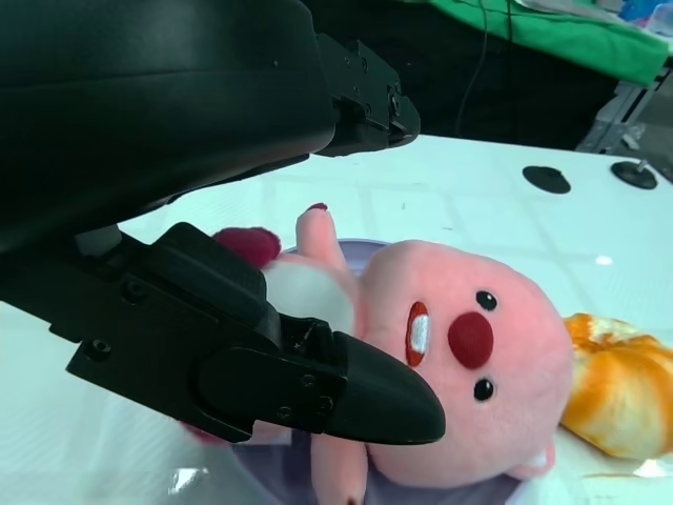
I'm trying to figure out if pixel (x=463, y=181) or the doll at (x=474, y=357) is closer to the camera. Which? Don't guess: give "none" if it isn't shown. -> The doll at (x=474, y=357).
How far is pixel (x=69, y=229) from me, looking through this camera? Report lengths in millimetres. No need to be exact. -> About 61 mm.
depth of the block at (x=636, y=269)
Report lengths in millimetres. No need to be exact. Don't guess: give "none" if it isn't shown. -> none
